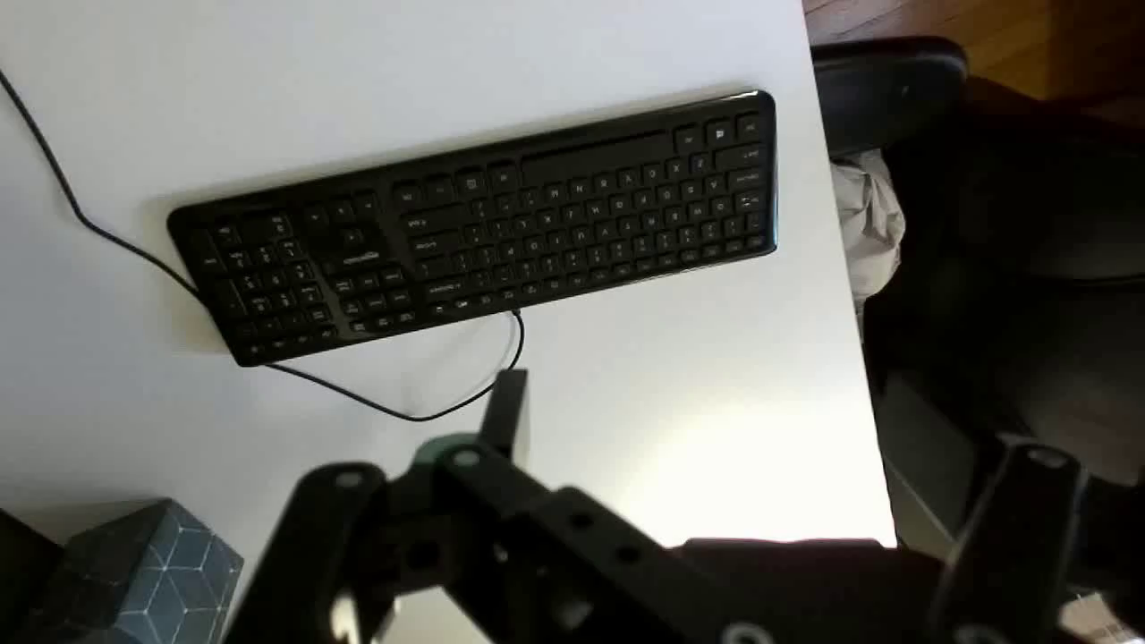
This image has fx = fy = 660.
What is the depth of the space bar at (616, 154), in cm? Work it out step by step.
Real size: about 11.1 cm
Endpoints: (523, 173), (670, 144)
Apparent size = sqrt((670 - 523)^2 + (173 - 144)^2) = 150 px
Depth = focal length * real size / apparent size = 660 * 11.1 / 150 = 48.8 cm
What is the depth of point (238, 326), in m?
0.516
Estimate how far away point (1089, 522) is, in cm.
11.1
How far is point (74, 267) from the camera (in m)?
0.488
